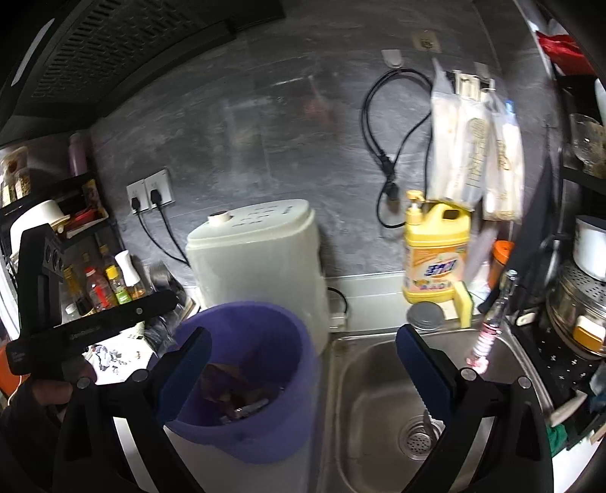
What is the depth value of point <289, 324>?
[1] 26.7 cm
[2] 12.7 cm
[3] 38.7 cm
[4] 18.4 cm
1
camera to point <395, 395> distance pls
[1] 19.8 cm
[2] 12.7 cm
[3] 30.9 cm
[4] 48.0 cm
3
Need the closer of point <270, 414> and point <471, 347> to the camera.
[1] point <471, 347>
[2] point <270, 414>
2
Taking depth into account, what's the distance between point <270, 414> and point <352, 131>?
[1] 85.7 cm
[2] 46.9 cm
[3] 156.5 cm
2
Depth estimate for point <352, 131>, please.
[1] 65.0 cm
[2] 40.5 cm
2
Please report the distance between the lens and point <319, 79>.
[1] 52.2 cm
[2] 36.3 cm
2
